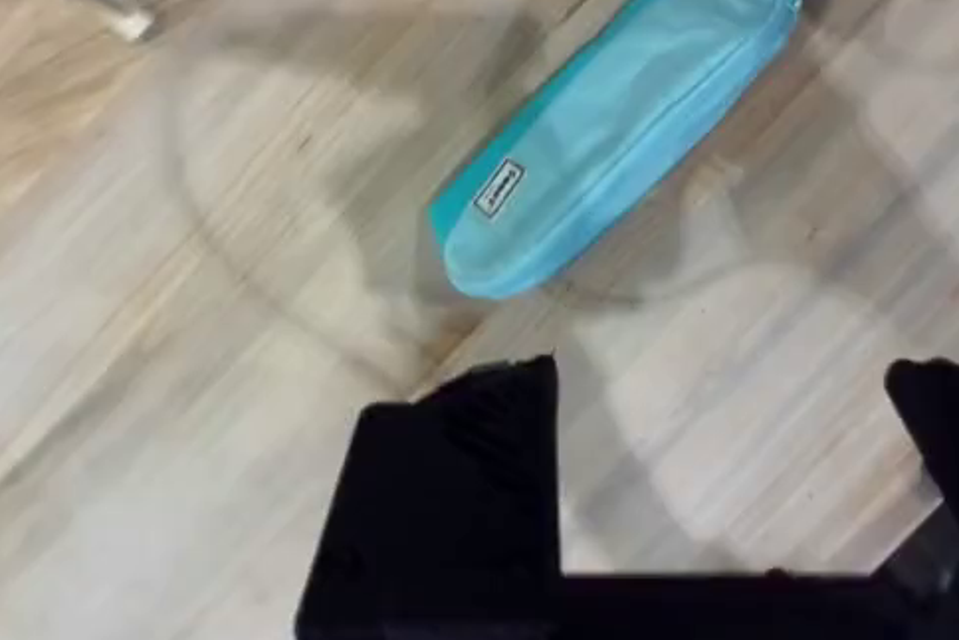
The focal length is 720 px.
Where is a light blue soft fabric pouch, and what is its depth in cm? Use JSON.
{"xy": [609, 125], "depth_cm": 36.4}
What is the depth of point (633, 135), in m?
0.350
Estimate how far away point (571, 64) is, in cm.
40.9
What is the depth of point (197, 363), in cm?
42.3
